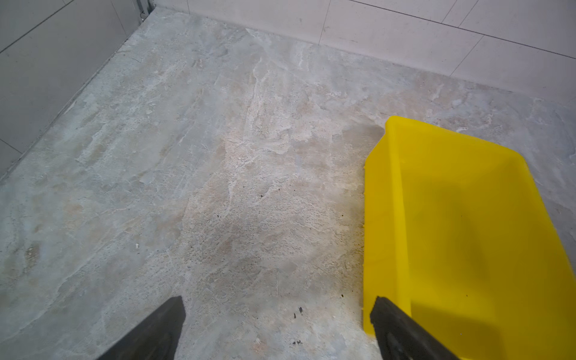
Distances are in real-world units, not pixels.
Could you work out the distance between pixel (269,75) and pixel (118,202)? -> 292 millimeters
Give an estimate of the distance between pixel (516,159) and pixel (318,297). -> 284 millimeters
Camera-to-pixel (318,297) range? -> 210 millimeters
How much farther from the camera is pixel (118,202) than pixel (395,224)? -> 38 millimeters
Which is closer to where the photo was taken from, pixel (483,37) or pixel (408,331)? -> pixel (408,331)
I want to know how far pixel (516,159) is from the camera. -> 244 millimeters
